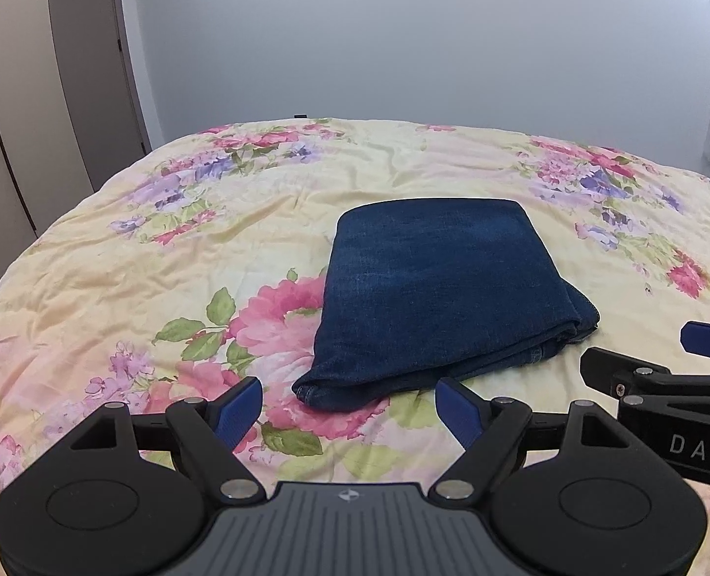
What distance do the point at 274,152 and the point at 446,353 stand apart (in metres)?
0.628

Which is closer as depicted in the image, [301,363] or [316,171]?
[301,363]

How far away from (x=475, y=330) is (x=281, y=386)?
179 millimetres

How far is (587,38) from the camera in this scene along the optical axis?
1.235 m

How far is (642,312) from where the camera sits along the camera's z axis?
1.124 ft

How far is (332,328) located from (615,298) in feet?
1.123

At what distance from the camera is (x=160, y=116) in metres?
2.376

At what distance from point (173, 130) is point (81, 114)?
80.2 cm

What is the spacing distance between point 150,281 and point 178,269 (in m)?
0.042

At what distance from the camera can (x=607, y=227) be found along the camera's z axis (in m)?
0.476

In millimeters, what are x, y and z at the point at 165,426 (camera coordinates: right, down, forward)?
(-51, 37, 84)

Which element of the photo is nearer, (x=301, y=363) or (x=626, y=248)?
(x=301, y=363)

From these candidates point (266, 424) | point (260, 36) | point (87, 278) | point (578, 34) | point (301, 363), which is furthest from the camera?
point (260, 36)

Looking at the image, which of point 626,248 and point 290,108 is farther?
point 290,108

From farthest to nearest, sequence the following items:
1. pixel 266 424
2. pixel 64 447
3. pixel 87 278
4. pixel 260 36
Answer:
pixel 260 36 → pixel 87 278 → pixel 266 424 → pixel 64 447

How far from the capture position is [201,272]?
43.5cm

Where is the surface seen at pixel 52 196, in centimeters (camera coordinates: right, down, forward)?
(-143.2, -44.7, 125.1)

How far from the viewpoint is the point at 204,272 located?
0.435 m

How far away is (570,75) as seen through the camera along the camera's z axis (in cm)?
139.9

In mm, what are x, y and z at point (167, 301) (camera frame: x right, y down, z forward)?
(-222, 16, 394)

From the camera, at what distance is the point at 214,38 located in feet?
6.146

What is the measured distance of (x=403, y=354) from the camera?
30.1cm

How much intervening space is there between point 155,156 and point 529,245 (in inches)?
34.39
